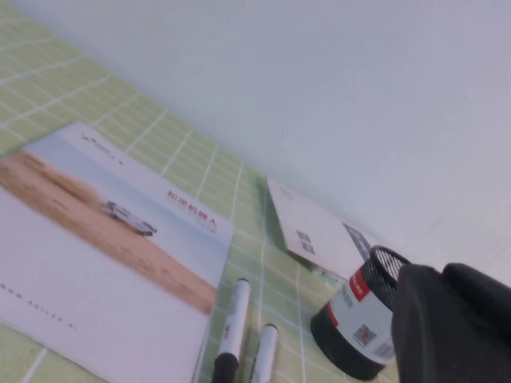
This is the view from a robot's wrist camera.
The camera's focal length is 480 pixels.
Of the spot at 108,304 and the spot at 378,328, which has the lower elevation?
The spot at 108,304.
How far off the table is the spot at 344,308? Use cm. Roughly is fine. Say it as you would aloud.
Four centimetres.
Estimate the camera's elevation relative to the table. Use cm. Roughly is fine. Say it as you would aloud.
Twenty-three centimetres.
